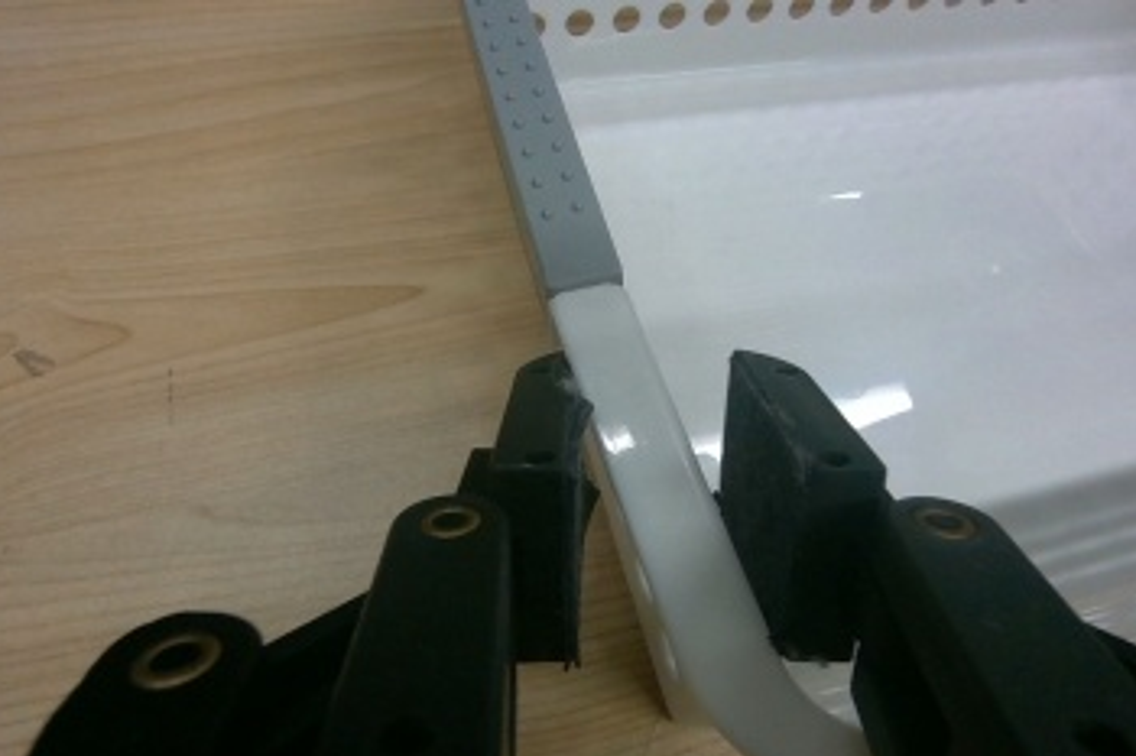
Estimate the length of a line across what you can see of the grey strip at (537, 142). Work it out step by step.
Physical size: about 1.4 cm
Edge pixels: (502, 154), (573, 132)
Size in the image = sqrt((573 - 502)^2 + (154 - 132)^2) = 74 px
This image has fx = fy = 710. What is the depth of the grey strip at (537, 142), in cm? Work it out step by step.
Depth = focal length * physical size / size in the image = 710 * 1.4 / 74 = 13.4 cm
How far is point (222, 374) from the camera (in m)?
0.17
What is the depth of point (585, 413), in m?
0.09
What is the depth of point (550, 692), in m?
0.15
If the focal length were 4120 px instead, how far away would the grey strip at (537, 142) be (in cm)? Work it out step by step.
Depth = focal length * physical size / size in the image = 4120 * 1.4 / 74 = 77.9 cm
